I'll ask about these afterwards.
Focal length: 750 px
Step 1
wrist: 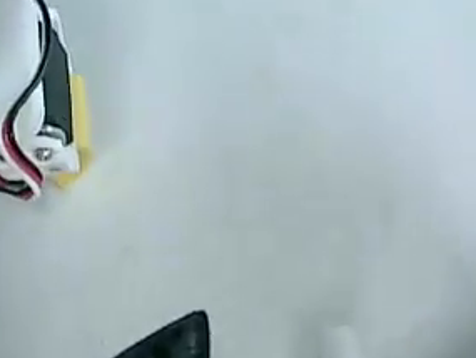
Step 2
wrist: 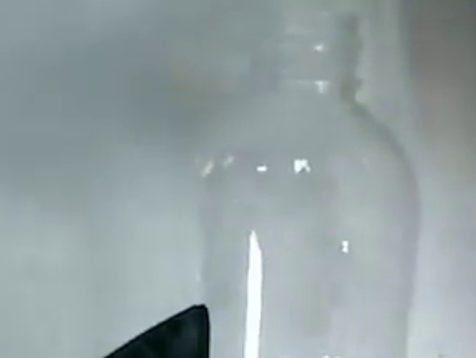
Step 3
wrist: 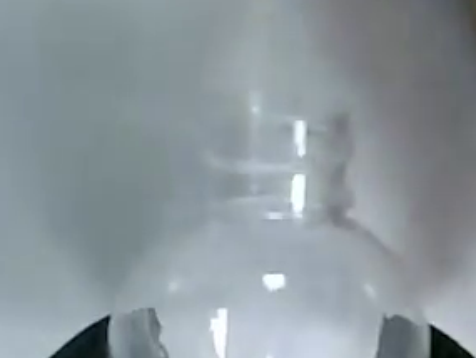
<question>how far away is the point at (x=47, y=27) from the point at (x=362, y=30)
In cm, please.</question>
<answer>4.6 cm</answer>
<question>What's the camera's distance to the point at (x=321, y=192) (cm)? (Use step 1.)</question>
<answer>29.5 cm</answer>
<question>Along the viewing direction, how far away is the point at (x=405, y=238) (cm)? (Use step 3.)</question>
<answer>12.2 cm</answer>
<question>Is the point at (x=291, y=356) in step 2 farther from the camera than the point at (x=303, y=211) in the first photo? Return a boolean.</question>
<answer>false</answer>
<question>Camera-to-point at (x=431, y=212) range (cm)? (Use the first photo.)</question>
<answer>29.1 cm</answer>
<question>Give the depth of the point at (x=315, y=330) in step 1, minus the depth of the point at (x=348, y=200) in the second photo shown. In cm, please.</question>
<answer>12.1 cm</answer>
